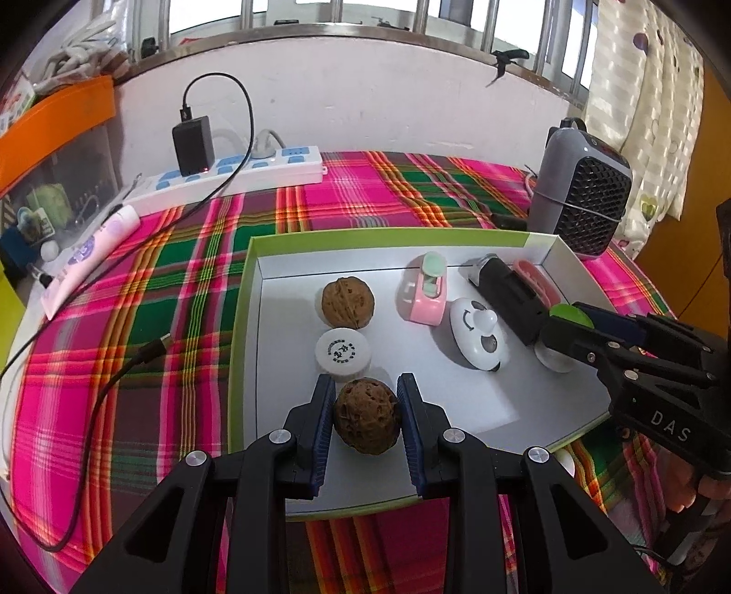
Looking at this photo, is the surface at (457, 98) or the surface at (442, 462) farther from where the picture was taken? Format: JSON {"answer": "surface at (457, 98)"}
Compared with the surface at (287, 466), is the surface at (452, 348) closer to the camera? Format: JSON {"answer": false}
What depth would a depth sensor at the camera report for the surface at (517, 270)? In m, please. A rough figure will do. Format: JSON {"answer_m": 0.18}
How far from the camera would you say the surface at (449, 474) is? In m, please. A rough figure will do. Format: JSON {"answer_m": 0.07}
